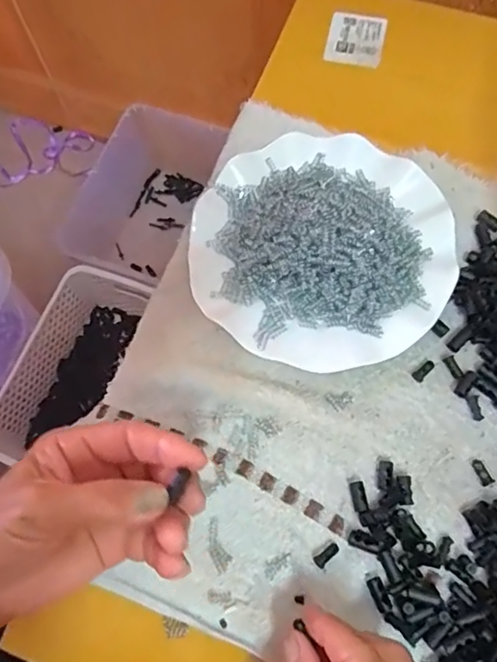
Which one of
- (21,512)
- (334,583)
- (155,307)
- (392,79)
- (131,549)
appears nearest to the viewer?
(21,512)

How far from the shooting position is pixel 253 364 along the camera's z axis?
1.214 ft

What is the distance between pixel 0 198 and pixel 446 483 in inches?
37.07

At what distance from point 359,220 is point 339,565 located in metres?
0.22

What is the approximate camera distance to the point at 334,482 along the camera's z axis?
0.35 m

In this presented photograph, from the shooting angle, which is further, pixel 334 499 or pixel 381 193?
pixel 381 193

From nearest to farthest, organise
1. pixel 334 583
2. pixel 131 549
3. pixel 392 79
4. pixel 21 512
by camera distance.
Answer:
1. pixel 21 512
2. pixel 131 549
3. pixel 334 583
4. pixel 392 79

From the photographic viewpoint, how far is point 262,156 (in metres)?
0.41

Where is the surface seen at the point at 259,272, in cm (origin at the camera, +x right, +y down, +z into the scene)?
(0.8, -4.1, 37.4)

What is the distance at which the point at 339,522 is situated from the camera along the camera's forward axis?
33.6 cm

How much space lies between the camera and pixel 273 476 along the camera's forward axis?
1.138ft

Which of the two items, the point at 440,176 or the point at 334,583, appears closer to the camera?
the point at 334,583

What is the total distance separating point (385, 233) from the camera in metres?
0.37

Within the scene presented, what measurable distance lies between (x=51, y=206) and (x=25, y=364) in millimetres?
317

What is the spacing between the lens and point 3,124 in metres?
1.04

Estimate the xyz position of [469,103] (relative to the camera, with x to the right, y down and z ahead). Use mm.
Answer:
(192, -198, 463)

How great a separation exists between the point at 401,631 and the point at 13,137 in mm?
1071

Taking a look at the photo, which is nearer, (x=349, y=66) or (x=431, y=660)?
(x=431, y=660)

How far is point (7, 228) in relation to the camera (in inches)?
37.35

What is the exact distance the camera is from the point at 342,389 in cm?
36.3

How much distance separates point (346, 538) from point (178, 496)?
122 millimetres

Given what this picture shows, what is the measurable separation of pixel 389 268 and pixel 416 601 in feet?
0.68

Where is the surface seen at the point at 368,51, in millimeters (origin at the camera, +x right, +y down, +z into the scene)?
(106, -248, 472)
